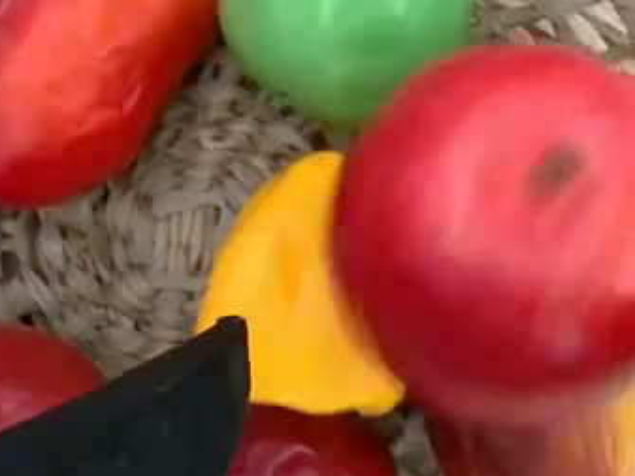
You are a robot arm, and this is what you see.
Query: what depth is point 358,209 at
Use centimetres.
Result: 13.7 centimetres.
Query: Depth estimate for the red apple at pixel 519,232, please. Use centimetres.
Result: 11.9 centimetres.
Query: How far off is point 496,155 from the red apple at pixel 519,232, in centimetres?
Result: 1.7 centimetres.
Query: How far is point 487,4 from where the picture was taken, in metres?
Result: 0.228 metres.
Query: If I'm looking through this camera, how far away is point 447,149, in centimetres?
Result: 12.4 centimetres.
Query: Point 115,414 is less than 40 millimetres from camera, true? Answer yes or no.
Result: No.
